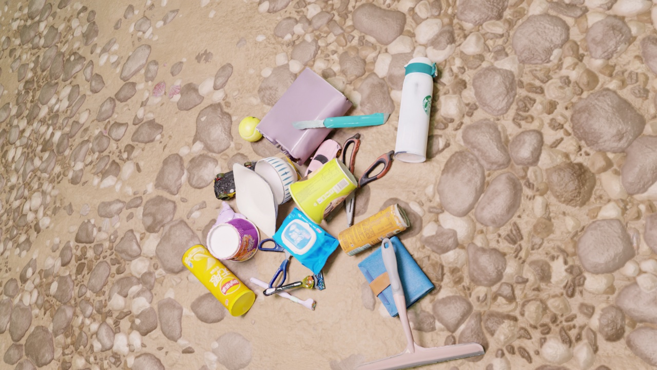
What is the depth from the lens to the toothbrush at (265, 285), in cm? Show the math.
Edges: (251, 277), (315, 306)
Physical span across the line of sight ≈ 16.1 cm
Span in pixels = √((315 - 251)² + (306 - 277)²) = 70 px
Focal length ≈ 470 px
Distance from the camera = focal length × physical span / span in pixels = 470 × 16.1 / 70 = 108.1 cm
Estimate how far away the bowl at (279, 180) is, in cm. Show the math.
Edges: (262, 158), (289, 200)
Physical span across the line of sight ≈ 11.8 cm
Span in pixels = √((289 - 262)² + (200 - 158)²) = 50 px
Distance from the camera = focal length × physical span / span in pixels = 470 × 11.8 / 50 = 110.9 cm
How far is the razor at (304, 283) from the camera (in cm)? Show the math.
Edges: (263, 294), (323, 277)
Physical span across the line of sight ≈ 13.9 cm
Span in pixels = √((323 - 263)² + (294 - 277)²) = 62 px
Distance from the camera = focal length × physical span / span in pixels = 470 × 13.9 / 62 = 105.4 cm
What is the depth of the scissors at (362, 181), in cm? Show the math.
Edges: (389, 151), (351, 225)
Physical span across the line of sight ≈ 18.9 cm
Span in pixels = √((389 - 351)² + (225 - 151)²) = 83 px
Distance from the camera = focal length × physical span / span in pixels = 470 × 18.9 / 83 = 107.0 cm
